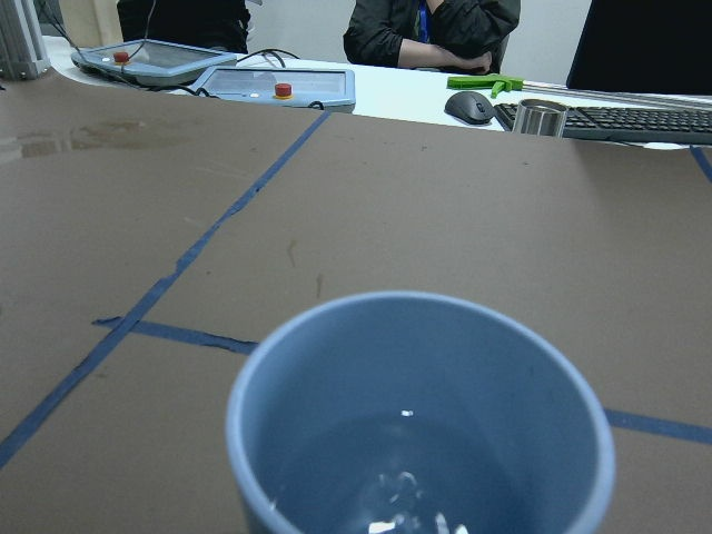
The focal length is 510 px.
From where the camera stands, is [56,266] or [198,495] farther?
[56,266]

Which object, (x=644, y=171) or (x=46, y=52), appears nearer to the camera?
(x=644, y=171)

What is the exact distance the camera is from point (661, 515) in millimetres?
203

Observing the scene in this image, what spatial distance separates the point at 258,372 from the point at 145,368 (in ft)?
0.391

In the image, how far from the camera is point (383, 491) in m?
0.196

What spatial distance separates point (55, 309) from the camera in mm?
293

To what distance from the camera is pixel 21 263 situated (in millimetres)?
330

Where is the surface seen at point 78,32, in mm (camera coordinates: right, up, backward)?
(-683, 569, -1254)

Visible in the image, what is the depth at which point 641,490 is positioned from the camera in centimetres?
21.3

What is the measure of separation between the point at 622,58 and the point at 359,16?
3.333ft

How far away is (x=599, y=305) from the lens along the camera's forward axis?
1.039 ft

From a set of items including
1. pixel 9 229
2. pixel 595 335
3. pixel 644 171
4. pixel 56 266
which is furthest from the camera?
pixel 644 171

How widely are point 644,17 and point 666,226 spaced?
29.4cm

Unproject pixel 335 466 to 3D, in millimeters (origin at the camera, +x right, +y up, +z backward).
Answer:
(-8, -77, -197)

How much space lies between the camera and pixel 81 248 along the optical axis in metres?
0.346

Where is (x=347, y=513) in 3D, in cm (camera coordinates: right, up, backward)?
(-0.4, -9.2, -19.0)

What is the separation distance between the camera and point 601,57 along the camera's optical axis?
1.915 ft

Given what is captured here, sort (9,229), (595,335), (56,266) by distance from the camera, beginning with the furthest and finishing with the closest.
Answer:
(9,229) → (56,266) → (595,335)

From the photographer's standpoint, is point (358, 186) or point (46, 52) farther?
point (46, 52)

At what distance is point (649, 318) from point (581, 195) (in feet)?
0.552

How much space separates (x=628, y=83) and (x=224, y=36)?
1321 mm

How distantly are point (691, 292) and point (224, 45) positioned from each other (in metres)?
1.570

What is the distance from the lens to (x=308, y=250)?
35.6 cm
